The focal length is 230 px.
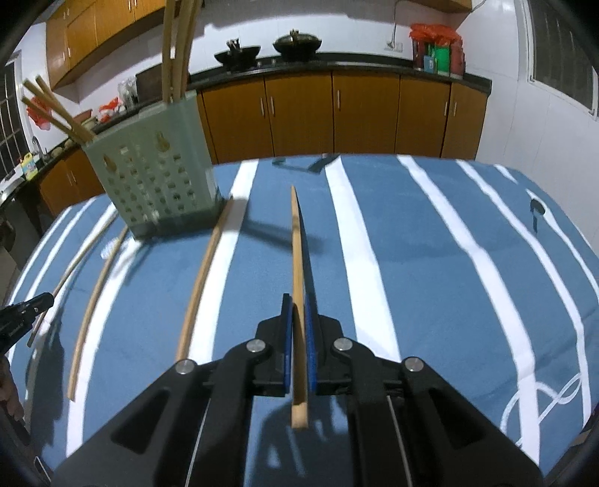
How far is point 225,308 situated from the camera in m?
0.171

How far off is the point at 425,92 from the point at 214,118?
1.296 m

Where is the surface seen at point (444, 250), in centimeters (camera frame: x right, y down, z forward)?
(14.5, 0.6, 19.4)

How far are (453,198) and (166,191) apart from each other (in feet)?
1.157

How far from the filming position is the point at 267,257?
0.206 m

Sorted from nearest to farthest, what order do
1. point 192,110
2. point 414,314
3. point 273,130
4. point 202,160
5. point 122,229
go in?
point 414,314 < point 192,110 < point 202,160 < point 122,229 < point 273,130

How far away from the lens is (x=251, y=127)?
3.995 ft

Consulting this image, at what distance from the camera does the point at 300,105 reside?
3.717 ft

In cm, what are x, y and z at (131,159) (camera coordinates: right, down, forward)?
(-16.2, -8.3, 16.9)

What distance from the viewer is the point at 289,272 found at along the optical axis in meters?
0.193

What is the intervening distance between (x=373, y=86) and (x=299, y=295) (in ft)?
4.497

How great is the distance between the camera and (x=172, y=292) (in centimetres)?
18.3

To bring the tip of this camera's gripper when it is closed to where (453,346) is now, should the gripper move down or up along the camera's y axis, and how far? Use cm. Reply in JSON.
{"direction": "down", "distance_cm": 3.8}

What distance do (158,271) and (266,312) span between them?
0.127 metres

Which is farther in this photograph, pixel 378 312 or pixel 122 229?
pixel 122 229

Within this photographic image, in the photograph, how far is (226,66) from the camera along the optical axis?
111.0cm

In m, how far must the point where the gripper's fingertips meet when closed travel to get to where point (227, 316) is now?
0.069

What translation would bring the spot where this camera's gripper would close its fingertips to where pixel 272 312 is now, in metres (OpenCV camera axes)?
(-0.020, 0.014, 0.037)

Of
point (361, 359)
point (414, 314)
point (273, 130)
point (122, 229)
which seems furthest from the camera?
point (273, 130)

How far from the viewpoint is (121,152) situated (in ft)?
0.526

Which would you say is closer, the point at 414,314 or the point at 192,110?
the point at 414,314

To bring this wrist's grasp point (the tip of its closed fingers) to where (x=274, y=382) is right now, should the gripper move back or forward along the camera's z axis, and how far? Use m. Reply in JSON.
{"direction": "back", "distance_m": 0.069}

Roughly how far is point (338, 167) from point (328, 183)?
5.1cm

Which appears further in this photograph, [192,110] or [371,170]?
[371,170]

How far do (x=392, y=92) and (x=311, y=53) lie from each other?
0.568 m

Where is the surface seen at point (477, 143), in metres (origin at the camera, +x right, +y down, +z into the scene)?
(1.352, -0.757, 1.210)

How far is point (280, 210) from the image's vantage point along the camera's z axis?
0.255 metres
